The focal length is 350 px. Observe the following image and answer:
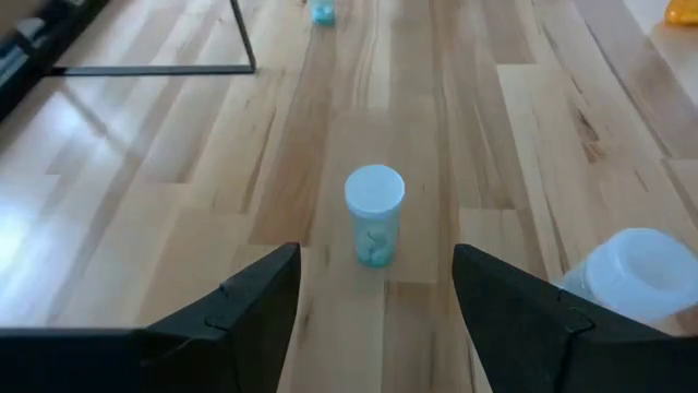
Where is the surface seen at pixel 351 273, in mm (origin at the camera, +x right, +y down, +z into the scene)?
(0, 41, 198)

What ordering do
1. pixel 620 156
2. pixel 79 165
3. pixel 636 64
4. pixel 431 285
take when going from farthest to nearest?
pixel 636 64, pixel 79 165, pixel 620 156, pixel 431 285

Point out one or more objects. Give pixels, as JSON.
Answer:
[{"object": "clear bottle", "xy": [374, 214]}]

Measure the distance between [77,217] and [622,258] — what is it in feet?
0.988

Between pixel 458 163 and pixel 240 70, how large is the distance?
0.678 feet

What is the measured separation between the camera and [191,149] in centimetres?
26.2

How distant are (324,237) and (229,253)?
57mm

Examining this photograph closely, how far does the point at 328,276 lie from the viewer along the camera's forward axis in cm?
19.8

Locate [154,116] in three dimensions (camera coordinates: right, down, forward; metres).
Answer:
(-0.160, -0.068, 0.286)

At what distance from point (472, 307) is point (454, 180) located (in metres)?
0.147

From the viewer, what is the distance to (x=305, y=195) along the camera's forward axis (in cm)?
23.0

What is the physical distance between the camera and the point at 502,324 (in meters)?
0.079

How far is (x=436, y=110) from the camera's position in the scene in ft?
0.877

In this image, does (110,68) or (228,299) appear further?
(110,68)

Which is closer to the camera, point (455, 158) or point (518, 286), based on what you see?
point (518, 286)

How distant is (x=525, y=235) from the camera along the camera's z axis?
0.204 metres

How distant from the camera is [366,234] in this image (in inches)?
6.63

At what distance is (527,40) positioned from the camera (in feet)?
1.016
